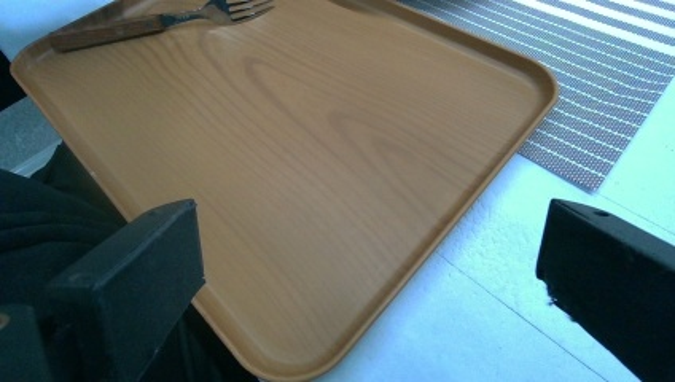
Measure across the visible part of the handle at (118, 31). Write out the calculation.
Physical size: about 10.2 cm
Edges: (52, 43), (163, 23)
Size in the image = sqrt((163 - 52)^2 + (43 - 23)^2) = 113 px
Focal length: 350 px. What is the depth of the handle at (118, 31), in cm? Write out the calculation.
Distance from the camera = focal length * physical size / size in the image = 350 * 10.2 / 113 = 31.6 cm
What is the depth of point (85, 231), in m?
0.197
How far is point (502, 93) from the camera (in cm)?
24.1
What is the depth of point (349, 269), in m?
0.183
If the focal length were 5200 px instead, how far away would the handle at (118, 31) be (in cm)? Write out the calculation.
Distance from the camera = focal length * physical size / size in the image = 5200 * 10.2 / 113 = 469.4 cm
